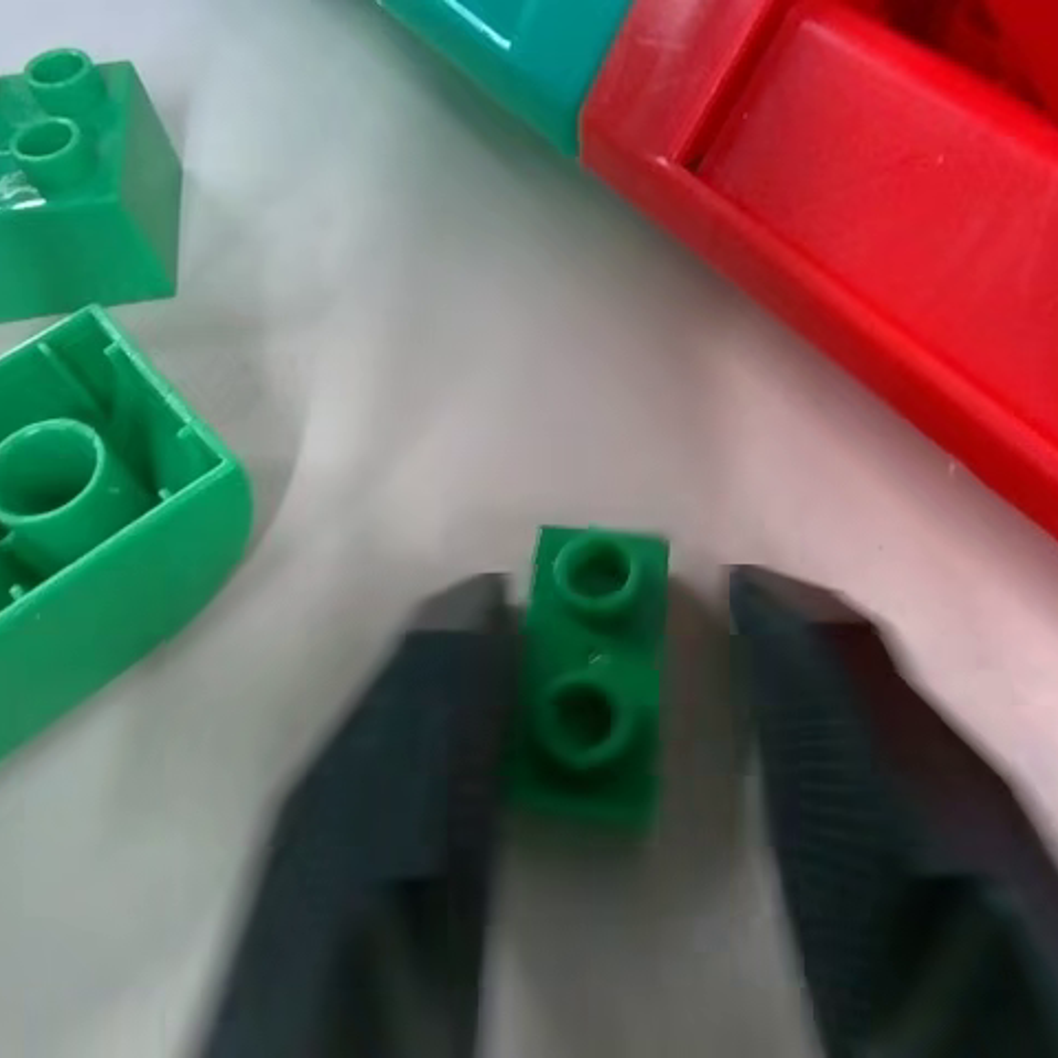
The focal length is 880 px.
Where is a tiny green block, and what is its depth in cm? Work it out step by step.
Position in the image: (594, 673)
Edges: (578, 821), (610, 529)
Size in pixels = sqrt((610 - 578)**2 + (821 - 529)**2) = 294 px
Physical size ~ 3.1 cm
Depth = focal length * physical size / size in pixels = 880 * 3.1 / 294 = 9.3 cm
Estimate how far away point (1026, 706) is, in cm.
9.8
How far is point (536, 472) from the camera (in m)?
0.12
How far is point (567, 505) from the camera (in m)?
0.11
